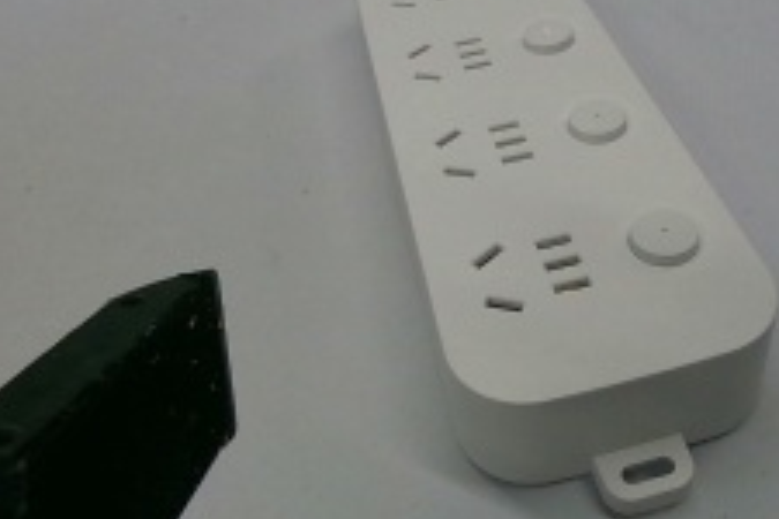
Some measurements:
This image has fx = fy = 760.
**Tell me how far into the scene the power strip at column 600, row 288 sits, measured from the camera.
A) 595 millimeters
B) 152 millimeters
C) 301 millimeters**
B

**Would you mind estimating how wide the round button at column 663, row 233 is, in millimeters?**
14 millimeters

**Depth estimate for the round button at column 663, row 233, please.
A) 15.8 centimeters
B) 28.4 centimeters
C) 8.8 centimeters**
A

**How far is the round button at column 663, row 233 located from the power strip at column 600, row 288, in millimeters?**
19 millimeters

